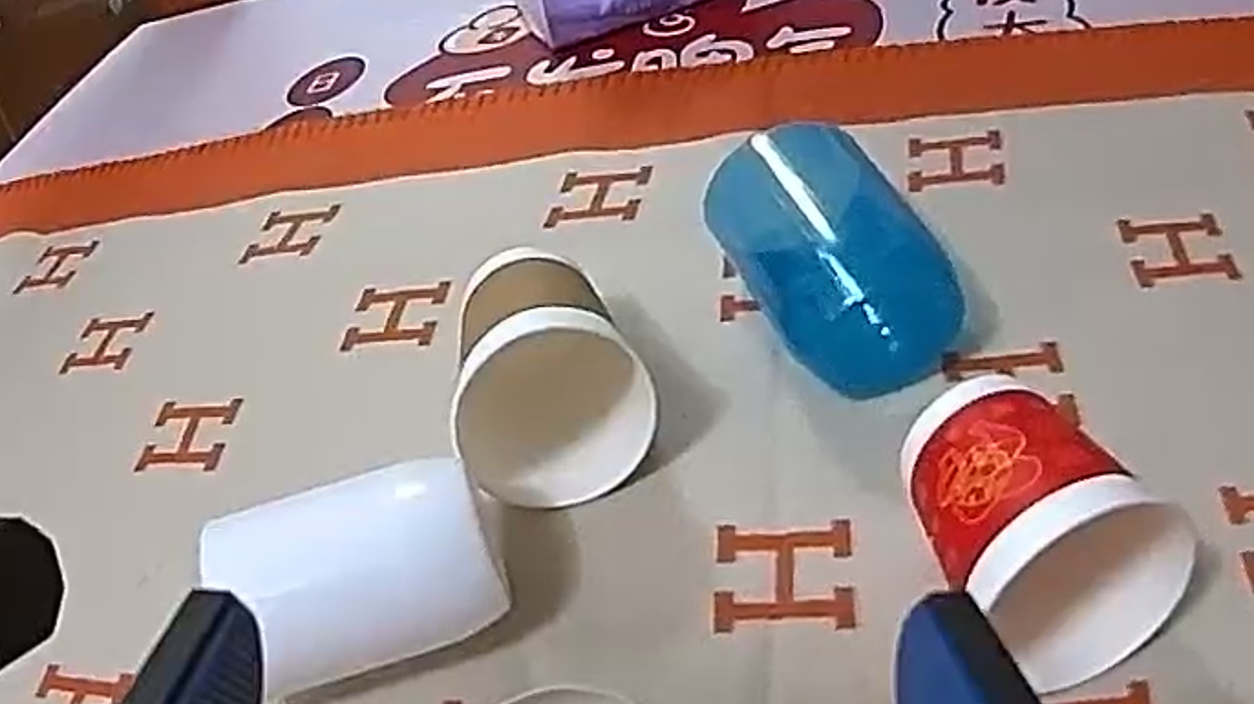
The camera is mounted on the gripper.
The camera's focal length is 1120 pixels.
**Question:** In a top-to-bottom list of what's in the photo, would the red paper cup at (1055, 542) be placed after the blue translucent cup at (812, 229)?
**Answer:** yes

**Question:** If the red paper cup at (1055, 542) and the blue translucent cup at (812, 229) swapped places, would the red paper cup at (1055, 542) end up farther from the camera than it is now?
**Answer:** yes

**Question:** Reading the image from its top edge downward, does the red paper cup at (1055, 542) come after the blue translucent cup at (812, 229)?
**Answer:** yes

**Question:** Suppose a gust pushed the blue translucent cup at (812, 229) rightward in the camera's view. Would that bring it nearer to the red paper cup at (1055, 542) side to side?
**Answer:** yes

